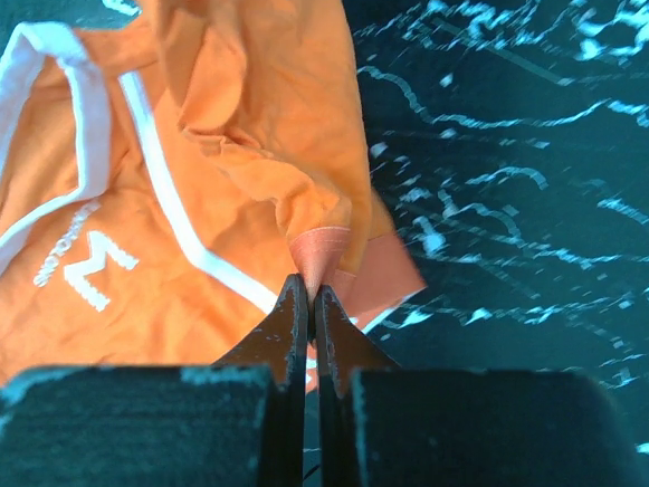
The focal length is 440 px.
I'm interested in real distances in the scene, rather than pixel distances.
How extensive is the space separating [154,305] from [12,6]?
0.17m

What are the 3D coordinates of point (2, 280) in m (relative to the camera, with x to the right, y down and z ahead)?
(-0.173, 0.020, 0.230)

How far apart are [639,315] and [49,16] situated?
345 millimetres

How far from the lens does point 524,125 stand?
22.3cm

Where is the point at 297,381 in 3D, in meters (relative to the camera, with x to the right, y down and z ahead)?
(-0.004, 0.022, 0.071)

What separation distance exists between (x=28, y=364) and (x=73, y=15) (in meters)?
0.19

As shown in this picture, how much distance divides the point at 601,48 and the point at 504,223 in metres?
0.10

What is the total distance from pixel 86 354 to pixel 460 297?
0.664 feet

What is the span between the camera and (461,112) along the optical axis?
0.22 m

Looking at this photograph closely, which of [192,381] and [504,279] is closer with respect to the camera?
[192,381]

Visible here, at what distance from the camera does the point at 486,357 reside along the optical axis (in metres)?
0.24

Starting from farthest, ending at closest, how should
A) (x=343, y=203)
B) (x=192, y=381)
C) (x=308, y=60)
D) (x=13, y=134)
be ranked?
(x=13, y=134) > (x=308, y=60) > (x=343, y=203) > (x=192, y=381)

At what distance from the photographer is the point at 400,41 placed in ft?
0.72

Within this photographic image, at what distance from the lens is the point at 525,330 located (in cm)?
23.4

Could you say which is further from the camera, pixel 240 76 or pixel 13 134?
pixel 13 134

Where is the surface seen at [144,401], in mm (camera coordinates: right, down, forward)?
(-13, 12, 32)

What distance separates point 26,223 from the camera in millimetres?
213

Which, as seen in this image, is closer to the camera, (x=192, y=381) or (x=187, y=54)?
(x=192, y=381)

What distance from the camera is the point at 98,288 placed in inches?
9.00

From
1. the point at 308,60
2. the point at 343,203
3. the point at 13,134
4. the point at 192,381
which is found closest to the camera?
the point at 192,381

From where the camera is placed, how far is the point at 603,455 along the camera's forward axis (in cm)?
3.0

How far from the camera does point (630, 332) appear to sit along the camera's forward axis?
0.769 ft

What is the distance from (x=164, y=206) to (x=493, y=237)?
0.552ft
